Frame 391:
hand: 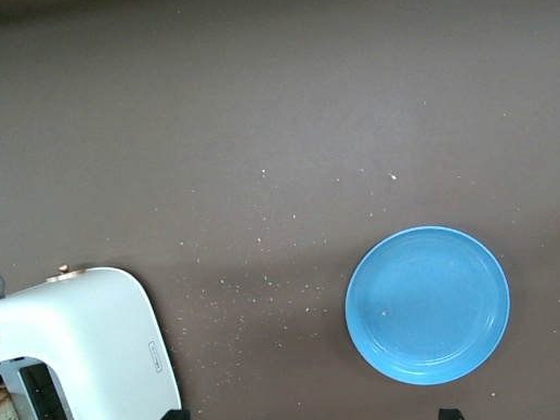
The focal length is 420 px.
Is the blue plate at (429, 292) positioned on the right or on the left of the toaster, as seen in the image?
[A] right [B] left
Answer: A
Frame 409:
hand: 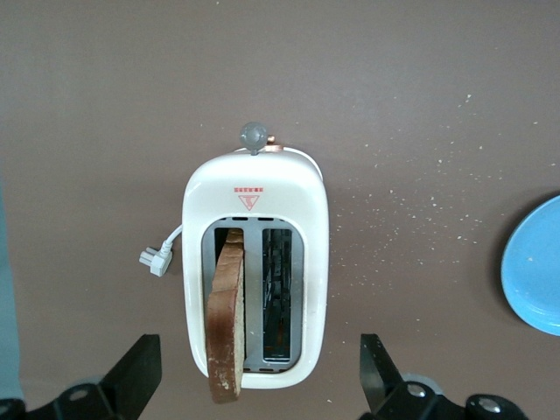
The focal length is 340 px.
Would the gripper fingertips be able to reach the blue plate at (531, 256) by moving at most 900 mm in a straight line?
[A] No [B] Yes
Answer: B
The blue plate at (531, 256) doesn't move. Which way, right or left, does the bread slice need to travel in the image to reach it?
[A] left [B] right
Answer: B
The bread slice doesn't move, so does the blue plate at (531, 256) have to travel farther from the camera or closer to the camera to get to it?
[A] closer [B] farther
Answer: A
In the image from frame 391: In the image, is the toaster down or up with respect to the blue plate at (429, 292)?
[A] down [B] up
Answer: A
